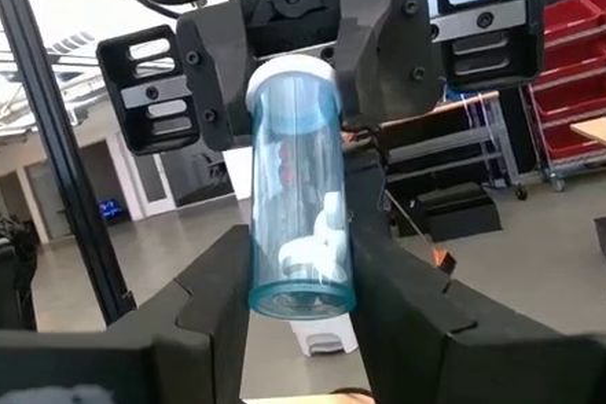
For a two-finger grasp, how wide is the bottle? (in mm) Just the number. 21
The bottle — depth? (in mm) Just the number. 89
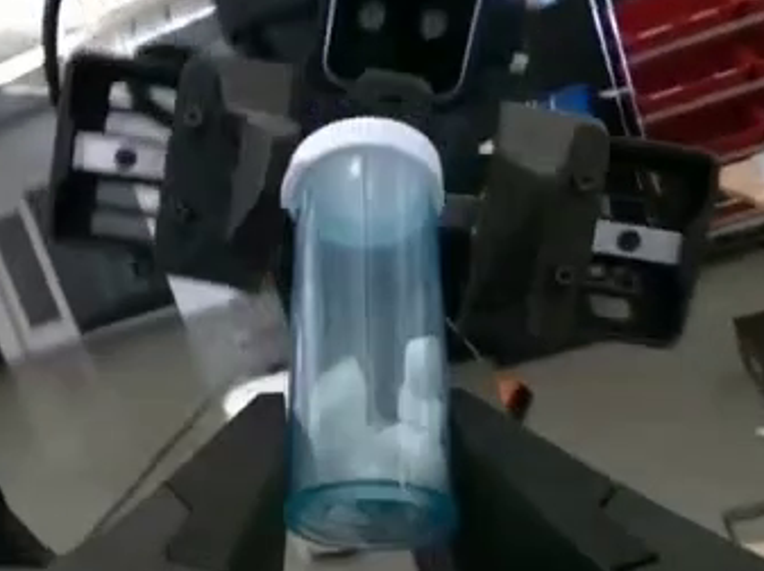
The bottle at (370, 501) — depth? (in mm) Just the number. 88
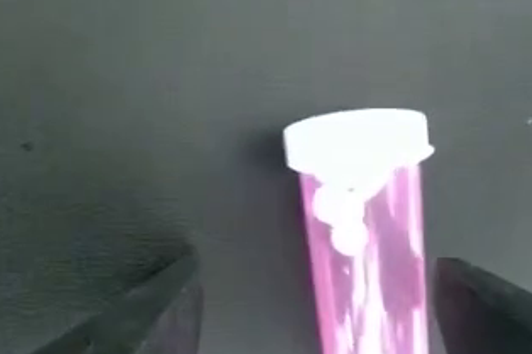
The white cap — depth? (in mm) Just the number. 103
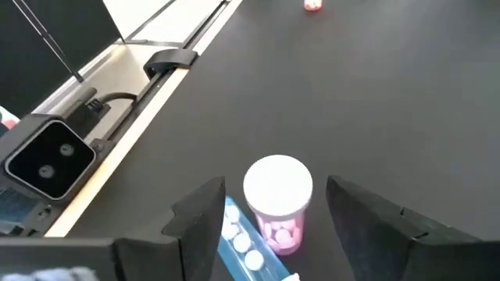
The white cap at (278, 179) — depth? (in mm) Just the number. 98
